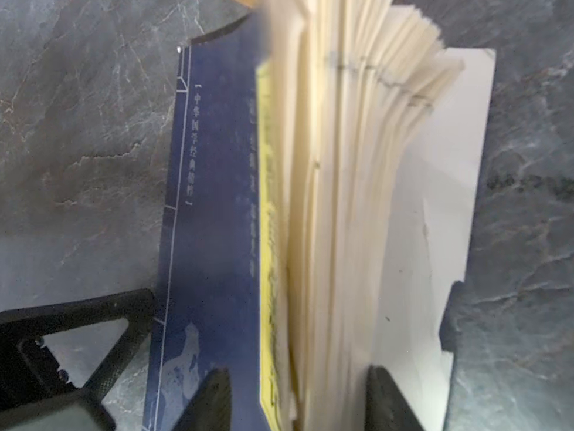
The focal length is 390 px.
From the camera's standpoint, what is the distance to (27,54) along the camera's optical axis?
0.866ft

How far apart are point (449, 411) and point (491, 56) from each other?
0.333 feet

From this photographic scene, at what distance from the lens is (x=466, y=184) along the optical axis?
0.386ft

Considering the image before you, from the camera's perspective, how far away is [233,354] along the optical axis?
17.0cm

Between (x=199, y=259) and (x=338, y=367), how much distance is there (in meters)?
0.101

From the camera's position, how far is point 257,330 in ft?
0.530

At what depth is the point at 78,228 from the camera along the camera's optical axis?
237 millimetres

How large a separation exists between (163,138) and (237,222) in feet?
0.200

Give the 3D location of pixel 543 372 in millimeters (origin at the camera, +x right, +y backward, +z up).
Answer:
(70, -112, -40)

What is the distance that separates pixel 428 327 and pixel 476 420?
2.7 cm

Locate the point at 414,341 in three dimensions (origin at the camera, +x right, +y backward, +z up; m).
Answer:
(0.040, -0.129, -0.036)

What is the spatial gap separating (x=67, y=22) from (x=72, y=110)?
0.052m

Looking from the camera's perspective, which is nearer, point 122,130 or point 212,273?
point 212,273

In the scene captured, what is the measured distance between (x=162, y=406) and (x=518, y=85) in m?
0.194

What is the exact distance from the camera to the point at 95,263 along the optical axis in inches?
9.00

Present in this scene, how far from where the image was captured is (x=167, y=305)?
194 millimetres

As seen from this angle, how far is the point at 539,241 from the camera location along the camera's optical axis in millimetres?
109

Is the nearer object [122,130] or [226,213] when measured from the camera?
[226,213]

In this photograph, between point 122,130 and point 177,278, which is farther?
point 122,130

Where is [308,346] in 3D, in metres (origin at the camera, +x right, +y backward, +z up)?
(0.005, -0.091, -0.027)

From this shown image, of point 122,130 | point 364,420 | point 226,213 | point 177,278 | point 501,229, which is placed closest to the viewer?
point 364,420

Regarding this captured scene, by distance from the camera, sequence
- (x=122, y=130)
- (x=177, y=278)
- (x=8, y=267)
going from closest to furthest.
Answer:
1. (x=177, y=278)
2. (x=122, y=130)
3. (x=8, y=267)

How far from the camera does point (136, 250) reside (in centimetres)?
20.8
